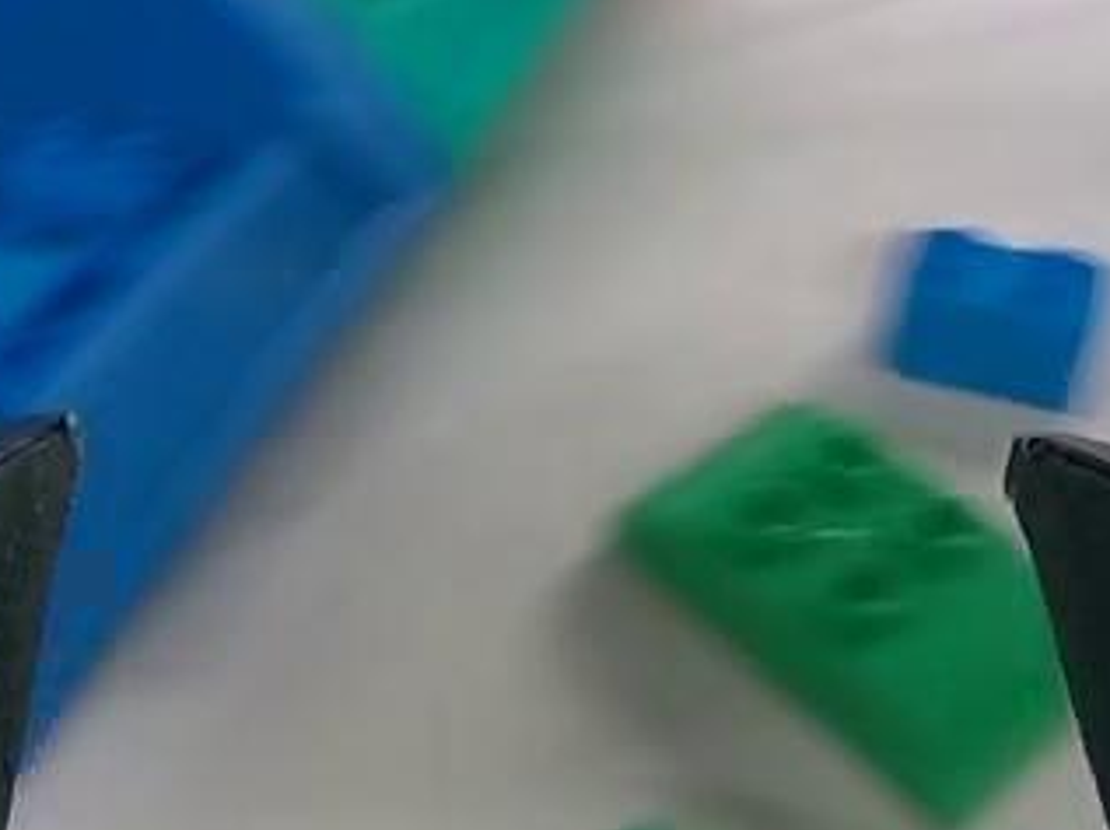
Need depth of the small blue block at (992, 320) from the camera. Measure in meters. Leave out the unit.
0.213
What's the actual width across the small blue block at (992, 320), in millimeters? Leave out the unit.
29
